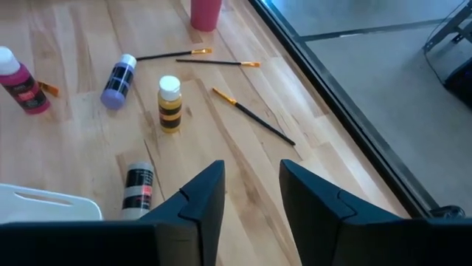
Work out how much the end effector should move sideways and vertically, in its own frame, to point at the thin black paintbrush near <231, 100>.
Left by 1.7 cm, then down by 4.7 cm
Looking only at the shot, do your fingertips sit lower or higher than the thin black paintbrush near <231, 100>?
Lower
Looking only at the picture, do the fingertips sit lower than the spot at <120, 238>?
No
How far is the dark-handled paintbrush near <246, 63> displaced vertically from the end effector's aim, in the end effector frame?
Up by 1.0 cm
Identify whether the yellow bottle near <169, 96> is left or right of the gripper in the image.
Left
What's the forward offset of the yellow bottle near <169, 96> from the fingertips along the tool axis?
21.5 cm
